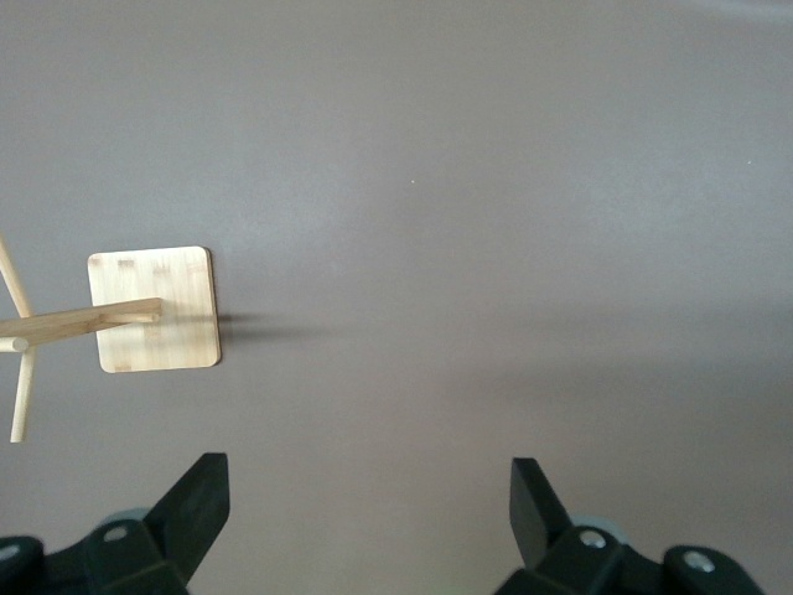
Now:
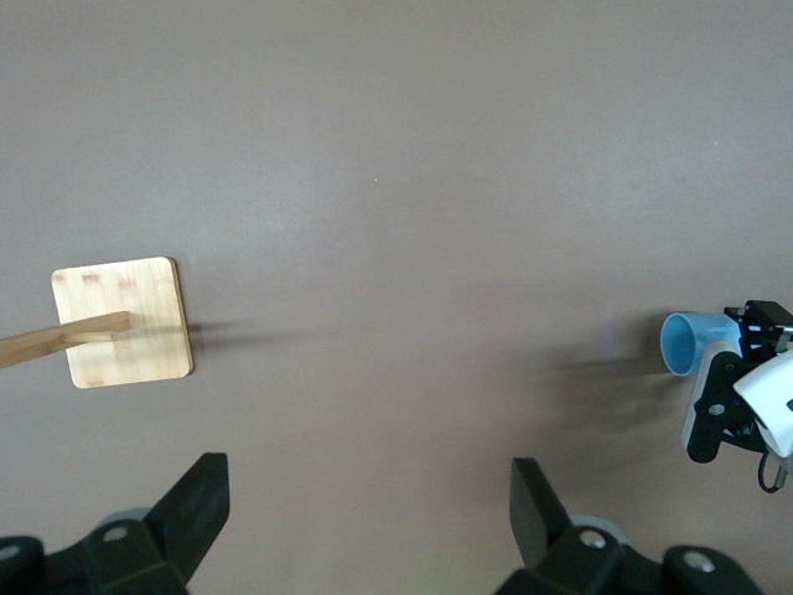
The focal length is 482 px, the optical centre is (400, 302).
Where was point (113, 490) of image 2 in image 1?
[132, 476]
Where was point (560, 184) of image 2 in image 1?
[594, 194]
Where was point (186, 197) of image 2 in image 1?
[225, 189]
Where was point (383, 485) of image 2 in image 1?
[402, 486]
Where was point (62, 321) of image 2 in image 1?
[95, 304]
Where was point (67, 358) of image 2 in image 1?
[97, 341]
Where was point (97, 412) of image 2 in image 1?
[122, 397]
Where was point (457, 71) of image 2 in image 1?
[498, 79]
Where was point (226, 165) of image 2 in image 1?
[266, 160]
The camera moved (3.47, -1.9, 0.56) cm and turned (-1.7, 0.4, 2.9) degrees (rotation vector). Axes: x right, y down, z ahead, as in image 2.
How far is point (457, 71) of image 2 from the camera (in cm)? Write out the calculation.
Same point in image 1: (498, 79)
Lens distortion: small
Corrected for the turn = (498, 79) rotated by (1.7, -0.4, -2.9) degrees = (484, 57)
Parallax in x = 484 - 457 = 27 px
Pixels from centre = 484 - 400 = 84 px
Depth = (focal length × move right - pixels from centre × move ahead) / parallax = (482 × 3.47 - 84 × 0.56) / 27 = (1672.54 - 47.04) / 27 = 1625.5 / 27 = 60.2 cm
